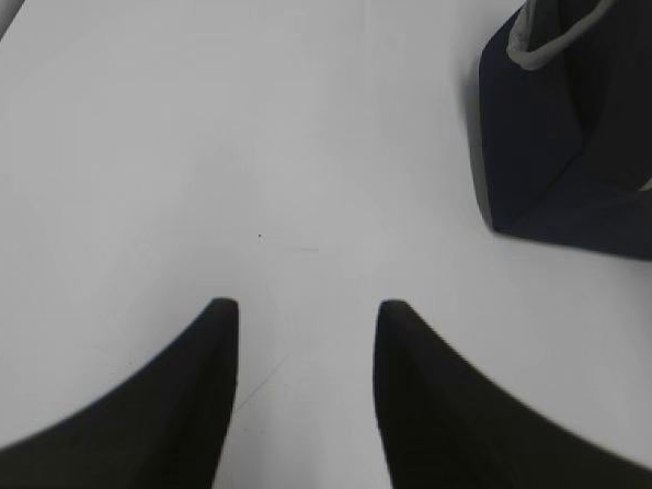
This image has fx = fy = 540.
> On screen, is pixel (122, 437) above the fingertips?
no
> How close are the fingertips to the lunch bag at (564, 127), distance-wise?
roughly 317 mm
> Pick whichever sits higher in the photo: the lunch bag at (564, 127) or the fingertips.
the lunch bag at (564, 127)
